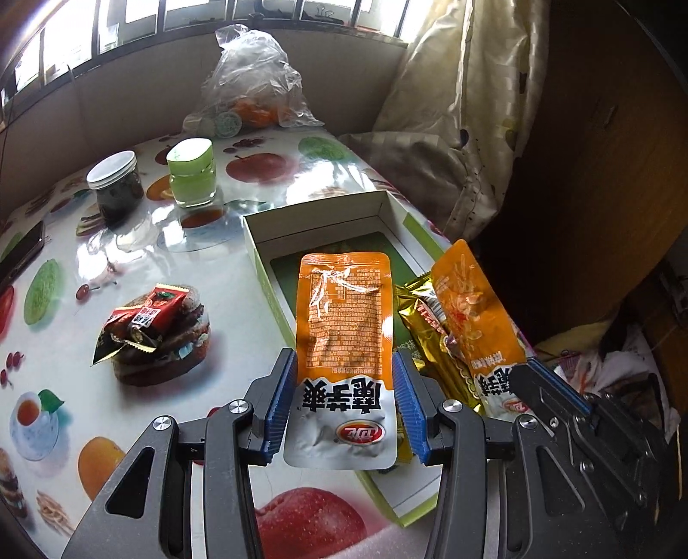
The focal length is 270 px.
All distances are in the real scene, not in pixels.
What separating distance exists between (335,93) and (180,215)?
492 mm

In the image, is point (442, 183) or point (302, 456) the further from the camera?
point (442, 183)

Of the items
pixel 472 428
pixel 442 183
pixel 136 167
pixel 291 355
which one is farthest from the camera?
pixel 442 183

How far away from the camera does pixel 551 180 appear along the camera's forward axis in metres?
0.54

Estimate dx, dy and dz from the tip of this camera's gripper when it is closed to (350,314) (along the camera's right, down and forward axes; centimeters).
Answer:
(0.5, -2.2, 0.6)

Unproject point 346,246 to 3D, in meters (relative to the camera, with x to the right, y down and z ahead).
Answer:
(0.004, -0.040, 0.246)

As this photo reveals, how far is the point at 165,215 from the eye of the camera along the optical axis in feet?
0.78

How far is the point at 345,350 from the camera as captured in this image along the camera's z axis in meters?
0.13

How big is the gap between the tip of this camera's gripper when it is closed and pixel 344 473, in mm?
84

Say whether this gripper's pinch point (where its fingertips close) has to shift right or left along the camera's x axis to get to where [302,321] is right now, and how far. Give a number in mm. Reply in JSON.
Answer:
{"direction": "left", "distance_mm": 20}

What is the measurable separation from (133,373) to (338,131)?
0.66 meters

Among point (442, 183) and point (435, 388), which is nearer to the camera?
point (435, 388)

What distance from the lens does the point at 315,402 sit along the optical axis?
4.52 inches

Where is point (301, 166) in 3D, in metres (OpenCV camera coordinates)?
(-0.054, -0.166, 0.328)

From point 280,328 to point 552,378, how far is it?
0.17 metres

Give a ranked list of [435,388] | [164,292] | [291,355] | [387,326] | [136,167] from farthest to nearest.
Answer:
1. [136,167]
2. [164,292]
3. [387,326]
4. [291,355]
5. [435,388]

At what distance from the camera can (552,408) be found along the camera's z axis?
8.3cm

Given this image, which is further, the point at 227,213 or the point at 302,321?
the point at 227,213

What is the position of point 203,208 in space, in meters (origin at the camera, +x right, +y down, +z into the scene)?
(-0.152, -0.088, 0.253)

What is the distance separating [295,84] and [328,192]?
0.20 meters

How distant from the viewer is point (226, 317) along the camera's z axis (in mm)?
188

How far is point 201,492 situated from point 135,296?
166 millimetres

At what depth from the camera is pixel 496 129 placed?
1.436 feet

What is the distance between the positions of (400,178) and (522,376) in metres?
0.53

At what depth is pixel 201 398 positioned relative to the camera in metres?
0.15

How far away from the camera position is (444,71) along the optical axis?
18.04 inches

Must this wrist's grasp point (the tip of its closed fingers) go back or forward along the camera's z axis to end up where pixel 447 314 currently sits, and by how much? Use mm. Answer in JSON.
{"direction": "forward", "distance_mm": 30}
